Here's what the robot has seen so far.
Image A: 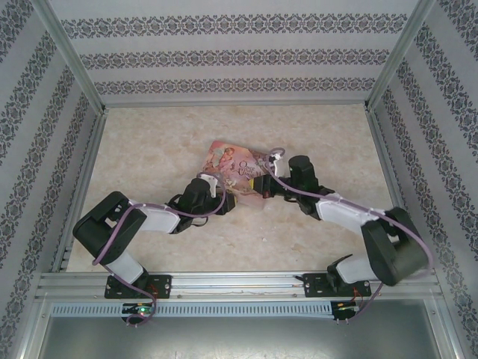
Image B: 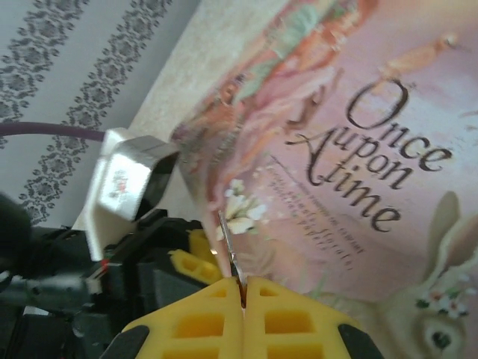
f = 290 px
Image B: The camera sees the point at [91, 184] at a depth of sixty-nine centimetres.
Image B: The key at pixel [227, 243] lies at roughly sixteen centimetres from the camera.
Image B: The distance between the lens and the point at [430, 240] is ten centimetres.
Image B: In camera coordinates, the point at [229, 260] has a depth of sixteen centimetres.
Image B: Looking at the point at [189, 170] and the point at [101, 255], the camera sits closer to the point at [101, 255].
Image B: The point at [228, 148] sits twenty centimetres from the camera.
